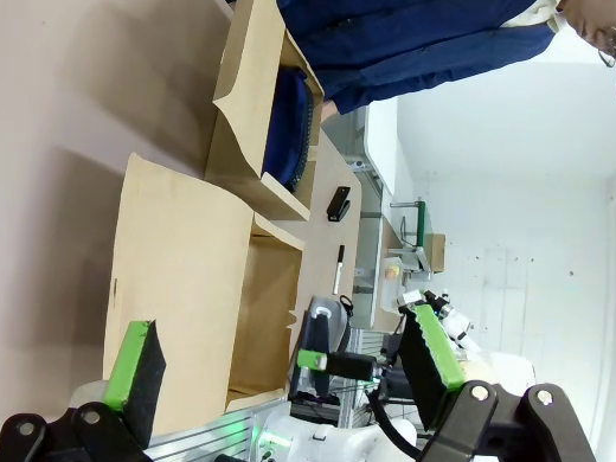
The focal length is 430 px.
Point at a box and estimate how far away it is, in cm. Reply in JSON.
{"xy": [204, 267], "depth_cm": 42.0}
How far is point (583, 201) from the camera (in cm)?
299.9
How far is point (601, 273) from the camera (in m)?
2.766
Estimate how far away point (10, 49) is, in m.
0.302
